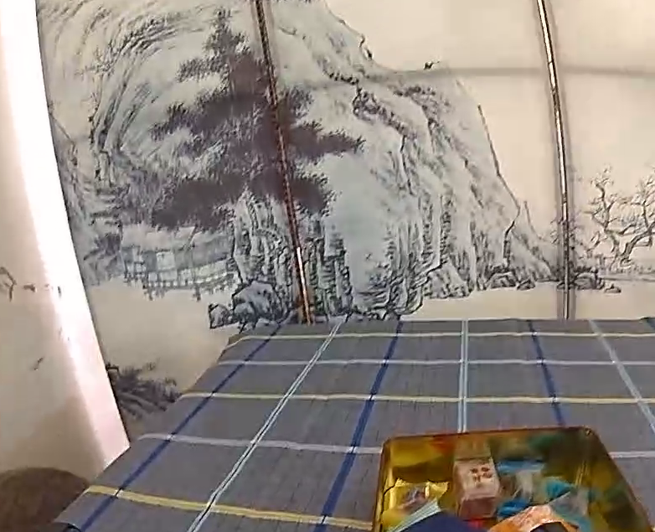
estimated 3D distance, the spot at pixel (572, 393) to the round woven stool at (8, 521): 945 mm
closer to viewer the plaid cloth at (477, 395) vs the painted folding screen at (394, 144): the plaid cloth
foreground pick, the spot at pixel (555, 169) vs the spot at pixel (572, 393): the spot at pixel (572, 393)
